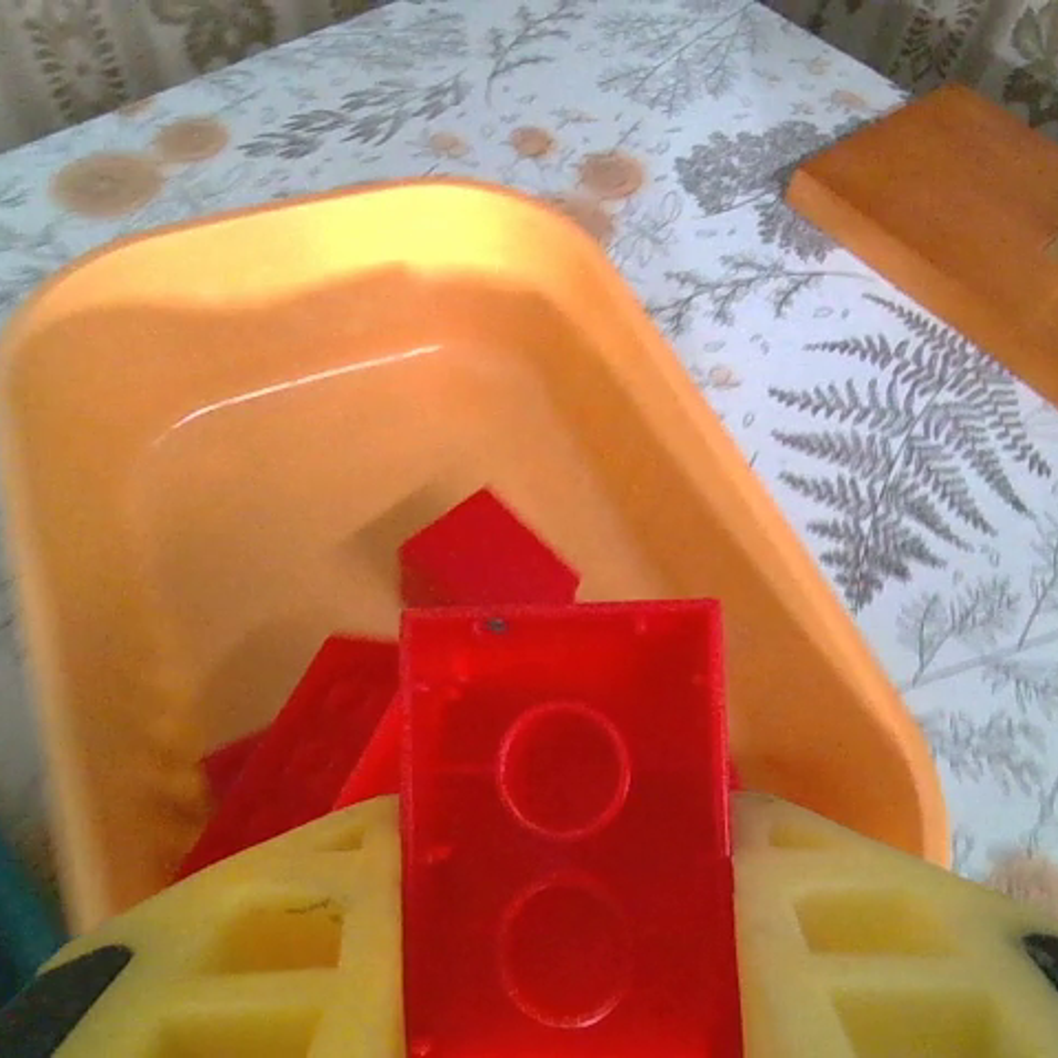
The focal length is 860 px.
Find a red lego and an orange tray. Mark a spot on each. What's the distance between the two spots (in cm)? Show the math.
Red lego: at (565, 803), depth ≈ 7.6 cm
Orange tray: at (247, 397), depth ≈ 27.9 cm
Gap in the image plane ≈ 12.2 cm
Depth gap = 27.9 - 7.6 = 20.3 cm
Distance = √(gap in the image plane² + depth gap²) = √(12.2² + 20.3²) = 23.7 cm
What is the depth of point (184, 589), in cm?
24.4
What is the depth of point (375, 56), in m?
0.399
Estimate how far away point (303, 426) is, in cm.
27.8
